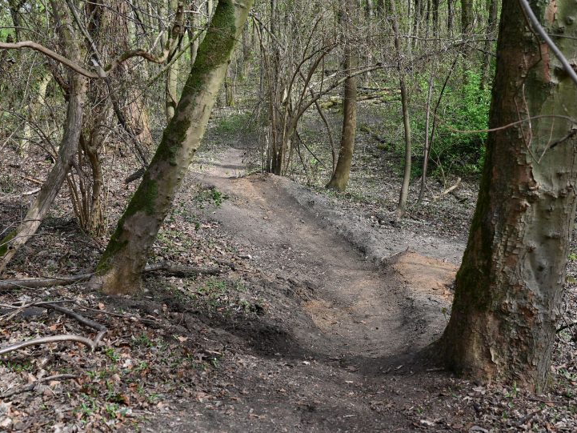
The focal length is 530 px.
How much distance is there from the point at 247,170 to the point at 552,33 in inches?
514

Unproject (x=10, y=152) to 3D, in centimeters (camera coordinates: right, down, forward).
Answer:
(-631, -146, 1214)

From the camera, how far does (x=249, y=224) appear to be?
1101cm

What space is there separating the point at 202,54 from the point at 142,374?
3.37 metres

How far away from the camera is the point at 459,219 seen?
14116 millimetres

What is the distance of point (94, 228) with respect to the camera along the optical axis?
7796 mm

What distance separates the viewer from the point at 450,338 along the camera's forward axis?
4343 millimetres

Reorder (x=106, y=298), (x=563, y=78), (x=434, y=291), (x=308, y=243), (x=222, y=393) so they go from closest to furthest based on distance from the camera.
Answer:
(x=563, y=78)
(x=222, y=393)
(x=106, y=298)
(x=434, y=291)
(x=308, y=243)

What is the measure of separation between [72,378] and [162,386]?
69cm

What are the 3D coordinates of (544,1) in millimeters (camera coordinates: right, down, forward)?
(1722, -1448, 3578)

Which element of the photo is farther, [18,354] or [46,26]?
[46,26]

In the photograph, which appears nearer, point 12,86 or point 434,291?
point 12,86

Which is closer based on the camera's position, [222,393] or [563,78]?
[563,78]

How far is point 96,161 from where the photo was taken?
296 inches

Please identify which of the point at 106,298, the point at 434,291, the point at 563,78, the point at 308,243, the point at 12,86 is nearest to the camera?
the point at 563,78

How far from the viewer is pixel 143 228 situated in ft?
18.9

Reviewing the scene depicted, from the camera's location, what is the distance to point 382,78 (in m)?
16.5

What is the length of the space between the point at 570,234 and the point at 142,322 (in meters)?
3.80

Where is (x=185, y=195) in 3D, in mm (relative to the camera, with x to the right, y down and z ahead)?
(-2242, -452, 11587)

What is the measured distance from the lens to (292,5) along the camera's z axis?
13719 mm

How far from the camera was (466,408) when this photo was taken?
12.7 ft

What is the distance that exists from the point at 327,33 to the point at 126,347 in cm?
1048

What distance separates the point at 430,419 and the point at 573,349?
7.79 ft
